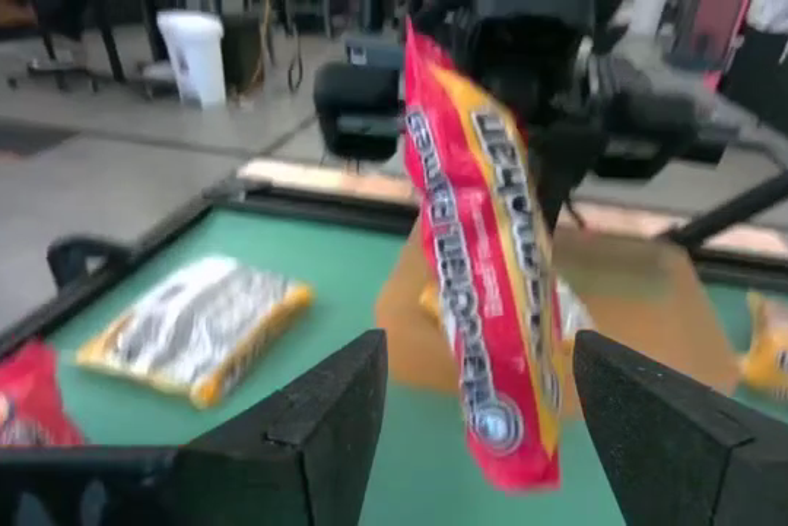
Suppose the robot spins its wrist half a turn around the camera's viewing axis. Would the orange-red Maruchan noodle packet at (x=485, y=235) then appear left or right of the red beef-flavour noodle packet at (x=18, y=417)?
left
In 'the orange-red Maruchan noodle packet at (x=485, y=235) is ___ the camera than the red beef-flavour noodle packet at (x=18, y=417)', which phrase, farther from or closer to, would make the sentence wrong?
farther from
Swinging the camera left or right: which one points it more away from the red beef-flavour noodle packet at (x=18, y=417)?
right
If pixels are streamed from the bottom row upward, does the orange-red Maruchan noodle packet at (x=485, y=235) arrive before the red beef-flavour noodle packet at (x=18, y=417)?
no
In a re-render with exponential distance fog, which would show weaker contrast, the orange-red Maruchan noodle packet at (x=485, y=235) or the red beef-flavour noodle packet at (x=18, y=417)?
the red beef-flavour noodle packet
